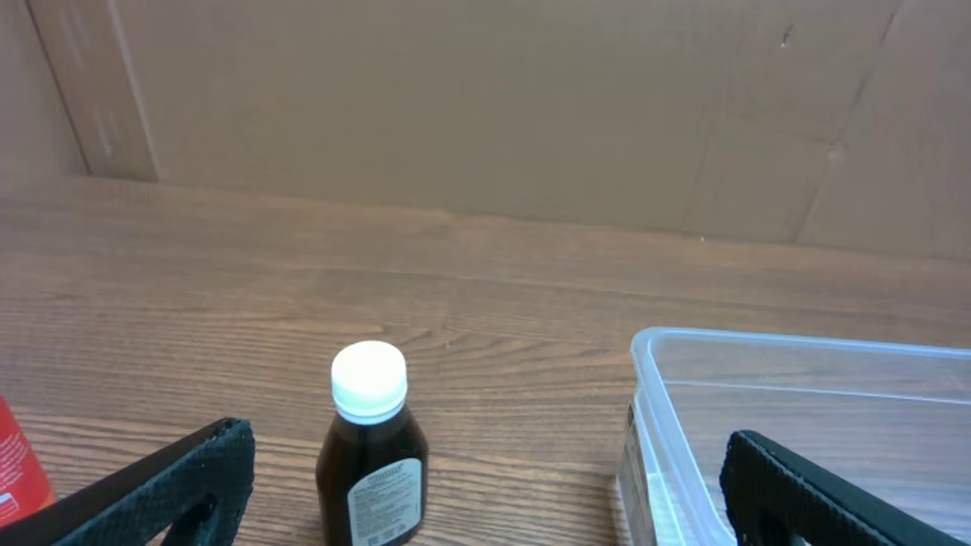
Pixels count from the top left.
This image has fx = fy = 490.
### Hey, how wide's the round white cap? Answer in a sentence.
The real-world width of the round white cap is close to 2.8 cm.

